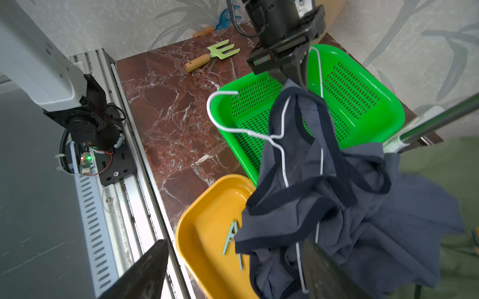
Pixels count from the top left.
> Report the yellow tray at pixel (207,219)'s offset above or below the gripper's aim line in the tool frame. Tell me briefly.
Shift 18.0 cm down.
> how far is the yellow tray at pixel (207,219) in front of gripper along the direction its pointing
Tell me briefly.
18.3 cm along the approach axis.
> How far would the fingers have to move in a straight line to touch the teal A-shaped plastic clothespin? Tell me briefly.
Looks like 24.9 cm.
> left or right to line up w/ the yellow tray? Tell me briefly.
Left, I think.
